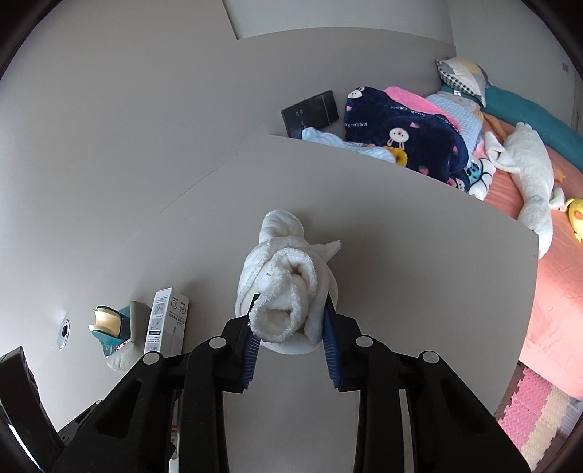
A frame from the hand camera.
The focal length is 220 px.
What's the distance from my viewpoint to the point at 108,321? 170 mm
Work out how far the point at 331,65 is from the camera's viewpoint. 421 mm
From this vantage point, how far off is the point at 161,287? 232 mm
Determine the additional camera distance of the point at 145,260 over the point at 312,302. 171 mm
